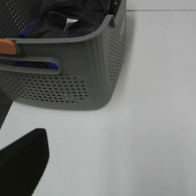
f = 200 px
left or right to line up w/ the grey perforated basket seen at (x=80, y=77)? Tell me briefly.

Left!

Please estimate how far the grey perforated basket seen at (x=80, y=77) lies ahead of the gripper tips along its pointing axis. Tell me briefly.

Roughly 23 centimetres.

